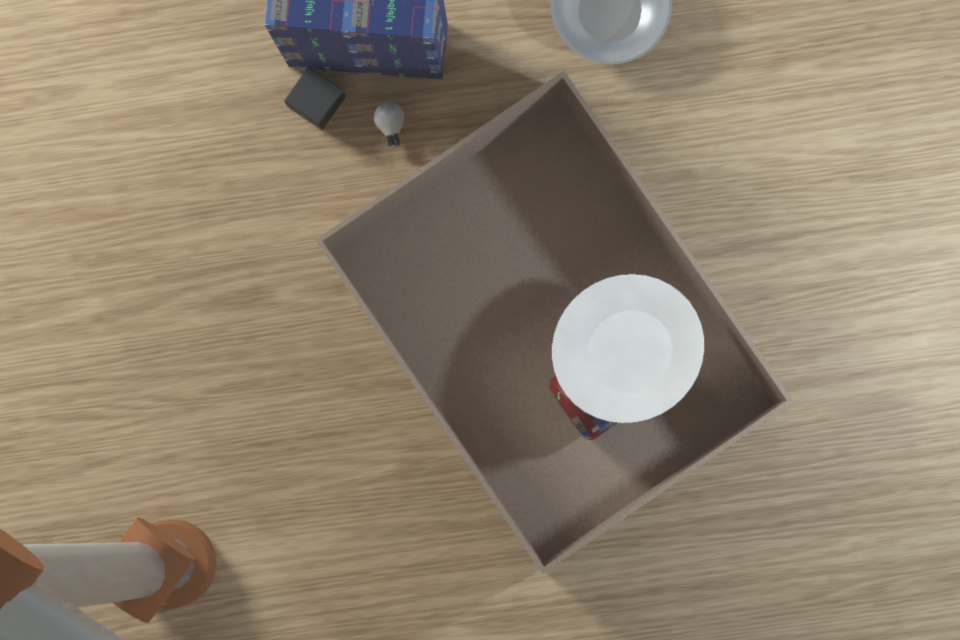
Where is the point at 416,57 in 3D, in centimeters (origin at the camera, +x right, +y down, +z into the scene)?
(-6.3, -26.2, 228.9)

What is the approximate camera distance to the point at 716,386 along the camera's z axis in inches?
93.52

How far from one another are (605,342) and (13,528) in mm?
646

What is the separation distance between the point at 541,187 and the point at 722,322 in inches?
9.34

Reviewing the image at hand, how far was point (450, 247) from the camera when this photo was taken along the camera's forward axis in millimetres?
2392

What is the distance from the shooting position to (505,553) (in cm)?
237.1

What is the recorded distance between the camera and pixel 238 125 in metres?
2.409

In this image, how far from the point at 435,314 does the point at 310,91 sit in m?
0.264

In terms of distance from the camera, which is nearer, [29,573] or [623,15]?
[29,573]

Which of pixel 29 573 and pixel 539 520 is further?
pixel 539 520

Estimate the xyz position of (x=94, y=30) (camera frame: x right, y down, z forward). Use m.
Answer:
(-0.407, -0.306, 2.419)

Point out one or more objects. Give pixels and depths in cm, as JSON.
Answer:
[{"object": "box", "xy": [361, 35], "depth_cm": 219.8}, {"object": "bulb", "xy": [390, 122], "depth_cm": 237.6}]

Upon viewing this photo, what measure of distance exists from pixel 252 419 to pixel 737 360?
0.508 metres

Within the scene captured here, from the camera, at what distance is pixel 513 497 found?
237.2 cm

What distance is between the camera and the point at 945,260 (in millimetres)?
2383

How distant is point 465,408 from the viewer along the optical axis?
2.380 metres

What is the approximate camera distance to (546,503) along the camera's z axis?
7.778ft
